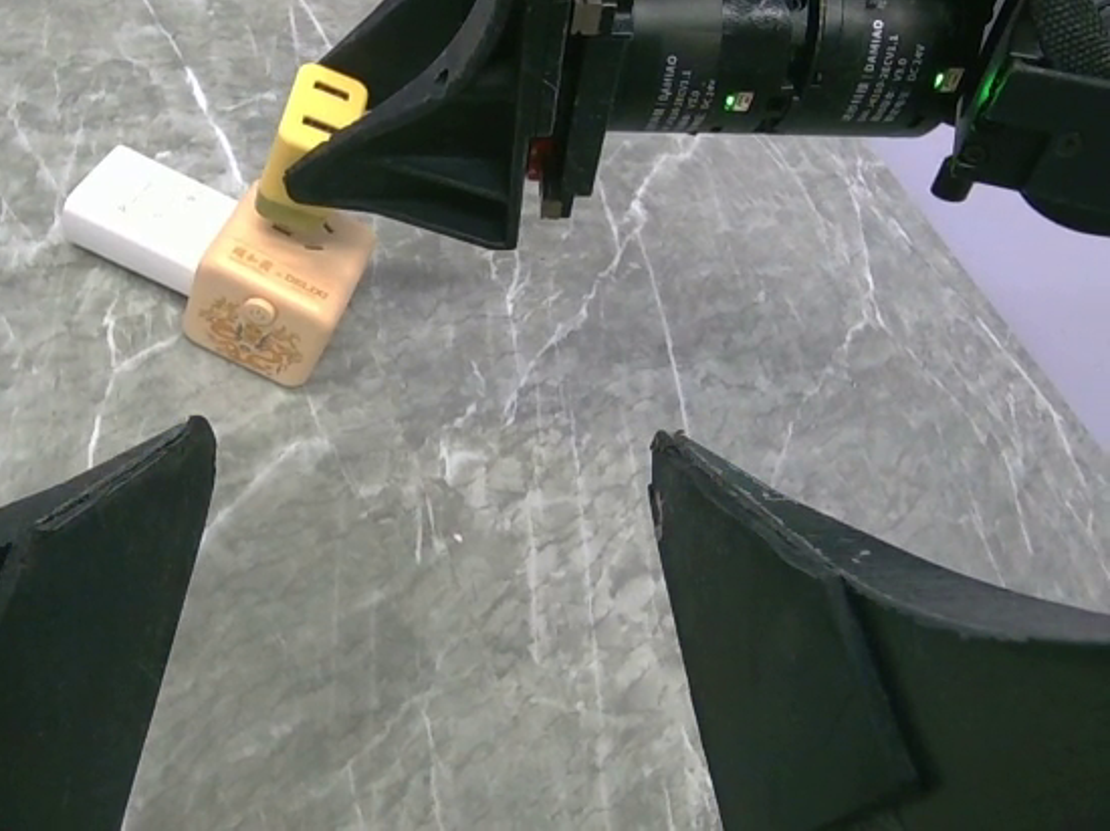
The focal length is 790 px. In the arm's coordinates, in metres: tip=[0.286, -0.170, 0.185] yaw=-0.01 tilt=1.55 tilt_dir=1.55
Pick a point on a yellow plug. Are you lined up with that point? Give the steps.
Yellow plug: pixel (327, 99)
Going straight down, the gripper lands at: (235, 677)
Offset right in the picture ≈ -0.025 m (measured parallel to the ground, though from here the point appears right of the landing spot)
Offset up in the picture ≈ 0.157 m
Picture right, in the arm's axes = (cos(yaw), sin(yaw)) = (cos(-0.01), sin(-0.01)) = (1.000, -0.010)
Picture up, in the arm's axes = (-sin(yaw), cos(yaw)) = (0.010, 1.000)
Move = offset right * picture right + offset up * picture up = -0.025 * (1.000, -0.010) + 0.157 * (0.010, 1.000) = (-0.023, 0.157) m
New position = tip + move = (0.286, -0.170) + (-0.023, 0.157) = (0.263, -0.013) m
Length of the move = sqrt((-0.023)^2 + 0.157^2) = 0.159 m
Lined up (within 0.02 m)? 0.159 >= 0.02, so no
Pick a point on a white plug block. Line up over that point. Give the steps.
White plug block: pixel (138, 214)
Going straight down, the gripper lands at: (235, 677)
Offset right in the picture ≈ -0.079 m
Offset up in the picture ≈ 0.164 m
Picture right, in the arm's axes = (cos(yaw), sin(yaw)) = (cos(-0.01), sin(-0.01)) = (1.000, -0.010)
Picture up, in the arm's axes = (-sin(yaw), cos(yaw)) = (0.010, 1.000)
Move = offset right * picture right + offset up * picture up = -0.079 * (1.000, -0.010) + 0.164 * (0.010, 1.000) = (-0.077, 0.165) m
New position = tip + move = (0.286, -0.170) + (-0.077, 0.165) = (0.209, -0.005) m
Length of the move = sqrt((-0.077)^2 + 0.165^2) = 0.182 m
Lined up before moving (within 0.02 m)? 0.182 >= 0.02, so no
